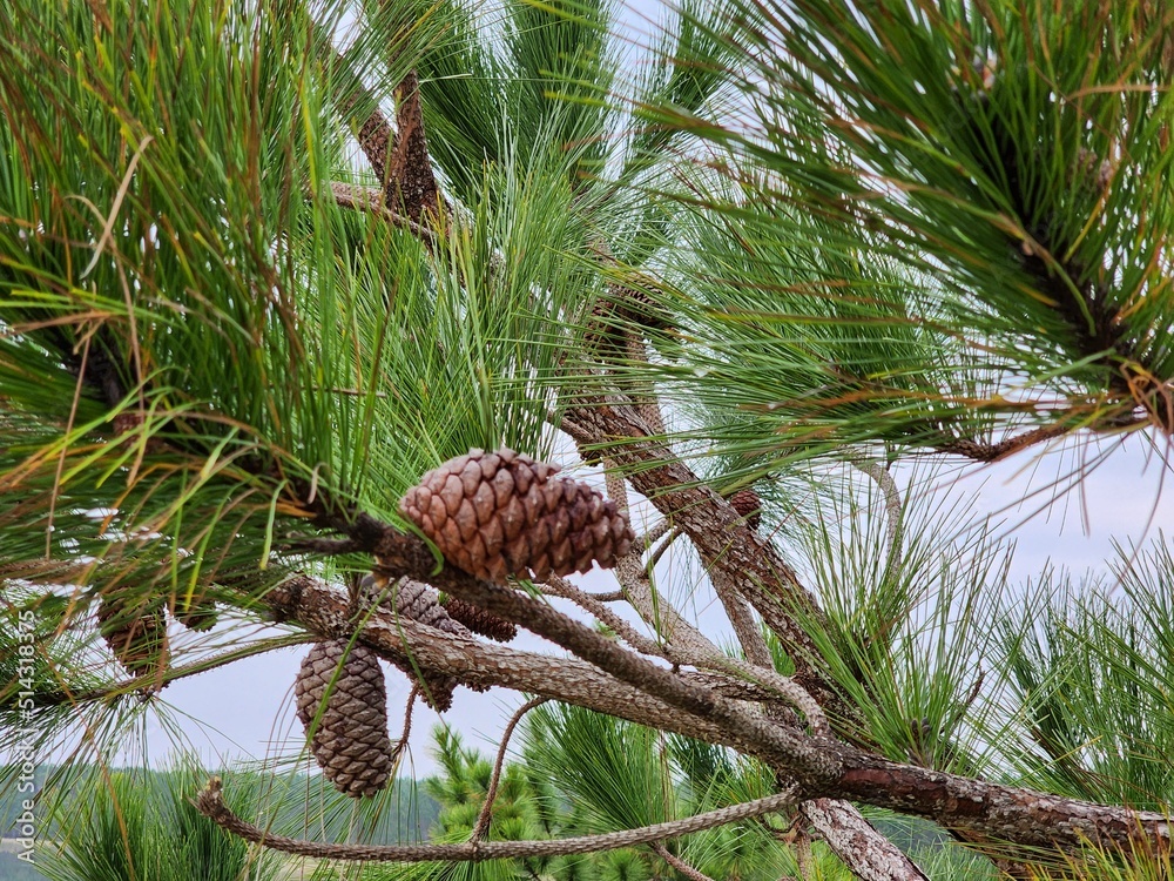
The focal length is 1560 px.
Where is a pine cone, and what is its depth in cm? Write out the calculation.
Pixel: (514, 517)
Opposite edges: (404, 496), (632, 540)
Apparent span = sqrt((632 - 404)**2 + (540 - 496)**2) = 232 px
Actual span ~ 10.5 cm
Depth = focal length * actual span / apparent span = 1560 * 10.5 / 232 = 70.6 cm
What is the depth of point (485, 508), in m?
0.695
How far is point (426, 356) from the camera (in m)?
0.824
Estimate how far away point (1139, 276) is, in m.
0.654
